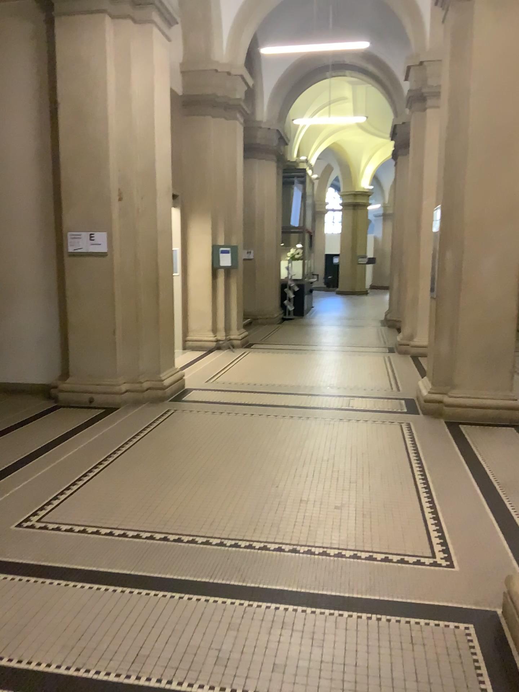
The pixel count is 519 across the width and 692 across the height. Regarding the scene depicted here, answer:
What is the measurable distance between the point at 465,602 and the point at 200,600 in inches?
46.4

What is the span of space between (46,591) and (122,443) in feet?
6.78

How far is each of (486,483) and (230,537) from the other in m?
1.88

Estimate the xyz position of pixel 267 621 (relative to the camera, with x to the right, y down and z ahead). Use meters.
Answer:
(0.04, 1.19, 2.41)

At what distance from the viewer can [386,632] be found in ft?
7.72

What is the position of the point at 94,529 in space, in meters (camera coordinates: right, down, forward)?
(-0.91, 1.06, 3.19)

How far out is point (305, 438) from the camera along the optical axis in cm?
486

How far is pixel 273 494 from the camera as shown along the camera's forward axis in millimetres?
3723

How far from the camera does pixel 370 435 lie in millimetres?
4910

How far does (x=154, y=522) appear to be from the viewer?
331cm

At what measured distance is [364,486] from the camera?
3859 mm

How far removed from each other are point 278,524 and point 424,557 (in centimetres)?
82

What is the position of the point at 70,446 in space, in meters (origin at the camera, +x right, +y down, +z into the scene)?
(-1.50, 0.86, 4.57)

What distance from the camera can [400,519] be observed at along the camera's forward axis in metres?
3.38

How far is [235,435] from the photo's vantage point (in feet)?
16.2

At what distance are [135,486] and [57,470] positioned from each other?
2.17ft

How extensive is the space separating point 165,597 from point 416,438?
2.87m

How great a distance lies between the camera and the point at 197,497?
3.66 metres
